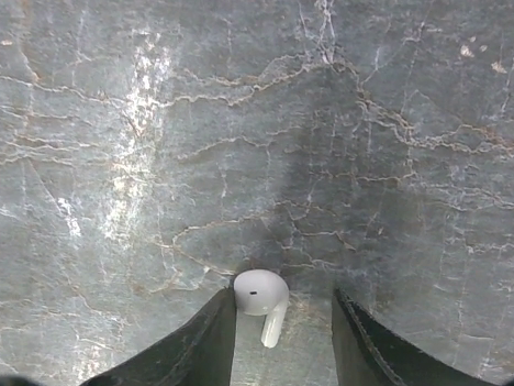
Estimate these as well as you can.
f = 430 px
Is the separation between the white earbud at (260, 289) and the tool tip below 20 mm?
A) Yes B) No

A)

